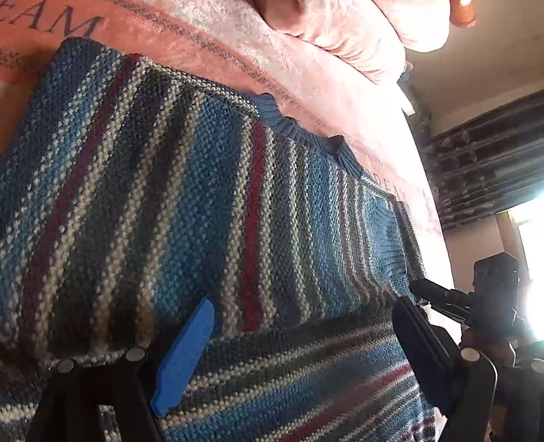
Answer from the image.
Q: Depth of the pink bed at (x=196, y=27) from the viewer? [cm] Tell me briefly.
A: Roughly 21.9 cm from the viewpoint.
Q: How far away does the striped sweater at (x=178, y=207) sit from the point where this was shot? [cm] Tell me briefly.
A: 13.5 cm or so.
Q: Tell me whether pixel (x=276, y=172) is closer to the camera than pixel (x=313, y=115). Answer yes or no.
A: yes
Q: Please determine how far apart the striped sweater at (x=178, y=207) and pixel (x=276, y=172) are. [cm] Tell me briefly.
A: Approximately 8.4 cm.
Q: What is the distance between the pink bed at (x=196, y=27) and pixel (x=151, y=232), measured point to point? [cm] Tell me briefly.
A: About 22.7 cm apart.
